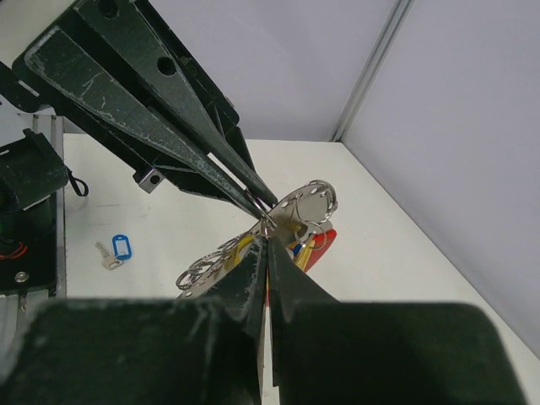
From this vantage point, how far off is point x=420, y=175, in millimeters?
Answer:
780 millimeters
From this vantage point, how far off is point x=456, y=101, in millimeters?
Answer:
693 millimeters
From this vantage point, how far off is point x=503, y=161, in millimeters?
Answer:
625 millimeters
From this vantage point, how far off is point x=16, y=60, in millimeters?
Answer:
145 millimeters
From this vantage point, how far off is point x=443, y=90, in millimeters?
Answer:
717 millimeters
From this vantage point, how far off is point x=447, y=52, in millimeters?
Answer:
702 millimeters
